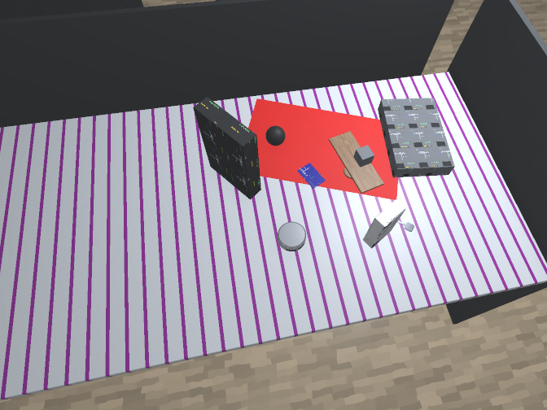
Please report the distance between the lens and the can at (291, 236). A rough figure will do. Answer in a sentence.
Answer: Along the camera's viewing axis, the can at (291, 236) is 1.13 meters out.
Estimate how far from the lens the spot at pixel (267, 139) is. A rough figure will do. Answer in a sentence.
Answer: The range from the camera to the spot at pixel (267, 139) is 1.28 meters.
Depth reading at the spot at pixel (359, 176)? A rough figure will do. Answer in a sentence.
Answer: The distance between the lens and the spot at pixel (359, 176) is 1.17 meters.
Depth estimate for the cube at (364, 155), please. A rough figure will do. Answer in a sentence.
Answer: Measured from the camera, the cube at (364, 155) is 1.16 meters away.
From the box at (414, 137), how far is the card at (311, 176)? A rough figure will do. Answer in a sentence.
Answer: The segment joining the box at (414, 137) and the card at (311, 176) has a length of 0.37 meters.
